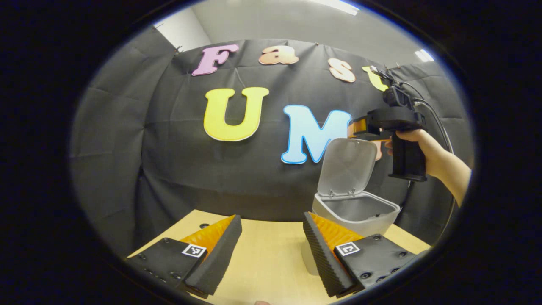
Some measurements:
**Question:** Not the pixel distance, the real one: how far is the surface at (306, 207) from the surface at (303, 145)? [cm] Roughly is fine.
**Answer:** 39 cm.

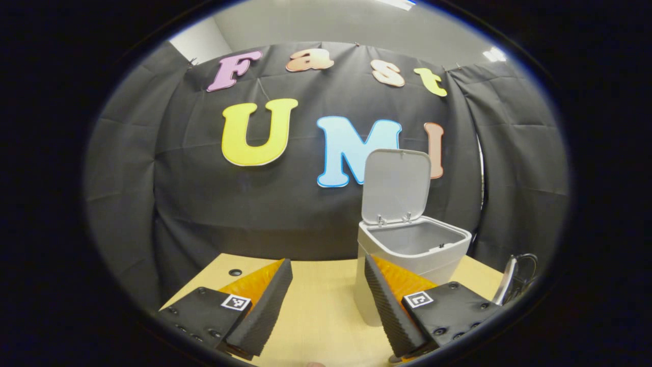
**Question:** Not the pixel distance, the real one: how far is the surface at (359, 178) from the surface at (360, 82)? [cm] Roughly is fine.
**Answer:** 55 cm.

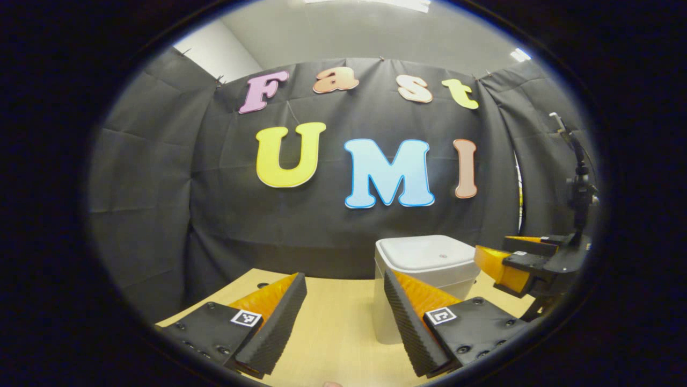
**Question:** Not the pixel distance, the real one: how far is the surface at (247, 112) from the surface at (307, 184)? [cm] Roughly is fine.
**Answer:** 63 cm.

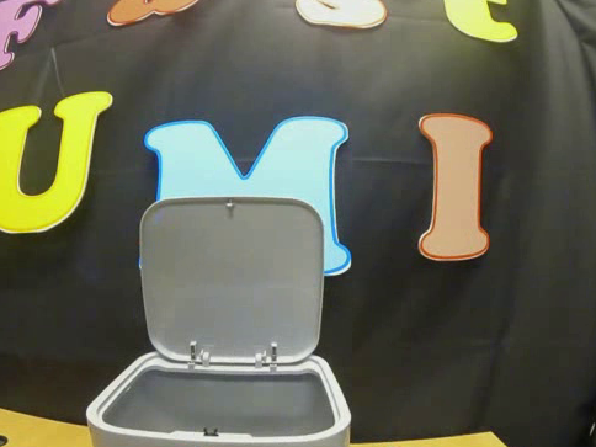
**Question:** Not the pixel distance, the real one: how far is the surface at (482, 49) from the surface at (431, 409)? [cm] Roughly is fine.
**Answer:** 84 cm.

